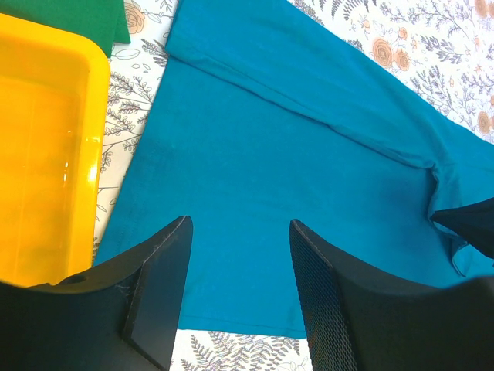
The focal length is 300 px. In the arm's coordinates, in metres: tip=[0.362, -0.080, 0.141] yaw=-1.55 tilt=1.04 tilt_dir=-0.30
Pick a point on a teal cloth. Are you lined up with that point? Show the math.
Teal cloth: at (276, 125)
Spot straight below the gripper: (169, 219)
Error right in the image ~ 0.107 m
Error up in the image ~ 0.096 m
Image right, in the arm's axes = (cos(yaw), sin(yaw)) = (cos(-1.55), sin(-1.55)) = (0.021, -1.000)
Image up, in the arm's axes = (-sin(yaw), cos(yaw)) = (1.000, 0.021)
Move = error right * image right + error up * image up = 0.107 * (0.021, -1.000) + 0.096 * (1.000, 0.021) = (0.098, -0.105) m
New position = tip + move = (0.362, -0.080) + (0.098, -0.105) = (0.460, -0.185) m
Distance to move = sqrt(0.098**2 + (-0.105)**2) = 0.144 m
Lined up (within 0.02 m)? 0.144 >= 0.02, so no
